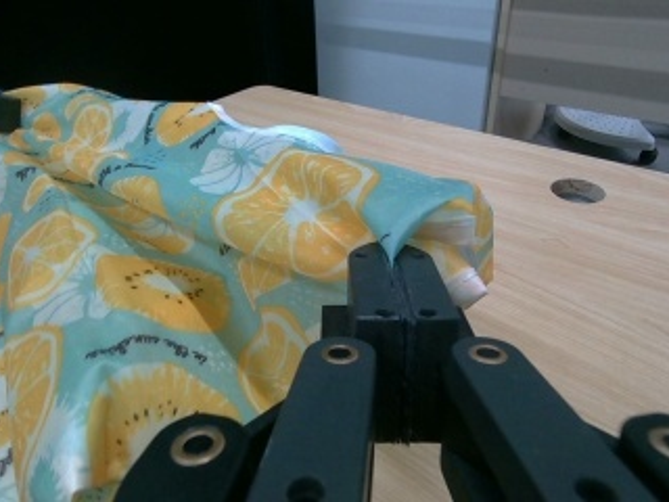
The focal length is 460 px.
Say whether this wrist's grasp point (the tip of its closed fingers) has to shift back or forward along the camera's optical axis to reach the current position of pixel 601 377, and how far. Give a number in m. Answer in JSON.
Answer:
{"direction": "forward", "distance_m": 0.152}

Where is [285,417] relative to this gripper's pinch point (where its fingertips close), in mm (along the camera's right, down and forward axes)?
(-18, 15, -55)

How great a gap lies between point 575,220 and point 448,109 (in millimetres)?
1258

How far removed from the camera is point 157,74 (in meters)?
1.330

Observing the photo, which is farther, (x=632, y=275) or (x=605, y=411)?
(x=632, y=275)

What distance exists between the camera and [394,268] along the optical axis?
4.05 inches

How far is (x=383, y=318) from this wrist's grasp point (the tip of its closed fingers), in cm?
3.4

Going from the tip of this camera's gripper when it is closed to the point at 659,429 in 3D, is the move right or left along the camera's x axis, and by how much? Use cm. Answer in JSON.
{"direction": "right", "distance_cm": 2.8}

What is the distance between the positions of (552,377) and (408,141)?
362 millimetres

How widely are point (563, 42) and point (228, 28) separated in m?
1.012

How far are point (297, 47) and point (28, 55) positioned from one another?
84.7 cm

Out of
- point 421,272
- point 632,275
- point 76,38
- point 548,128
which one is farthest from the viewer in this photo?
point 548,128

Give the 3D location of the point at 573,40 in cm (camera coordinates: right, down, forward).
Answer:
(69.0, -60.5, 128.0)

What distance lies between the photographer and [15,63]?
3.549ft

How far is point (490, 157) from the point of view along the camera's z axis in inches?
20.05

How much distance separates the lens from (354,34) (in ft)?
5.223

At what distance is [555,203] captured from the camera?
16.64 inches

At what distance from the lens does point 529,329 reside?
0.982ft

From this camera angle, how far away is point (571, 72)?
4.353 feet

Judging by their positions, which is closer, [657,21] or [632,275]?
[632,275]

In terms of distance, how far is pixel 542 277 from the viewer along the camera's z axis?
341mm

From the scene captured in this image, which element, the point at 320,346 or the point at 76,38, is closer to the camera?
the point at 320,346

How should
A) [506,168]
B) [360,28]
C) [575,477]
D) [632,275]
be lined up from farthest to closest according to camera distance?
[360,28]
[506,168]
[632,275]
[575,477]

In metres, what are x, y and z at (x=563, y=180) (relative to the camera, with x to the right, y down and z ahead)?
(0.234, -0.071, 0.455)

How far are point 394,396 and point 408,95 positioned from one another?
5.409ft

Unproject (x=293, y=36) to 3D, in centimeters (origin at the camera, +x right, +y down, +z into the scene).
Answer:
(-14.2, -75.6, 160.1)

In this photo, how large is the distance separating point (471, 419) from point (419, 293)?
0.029m
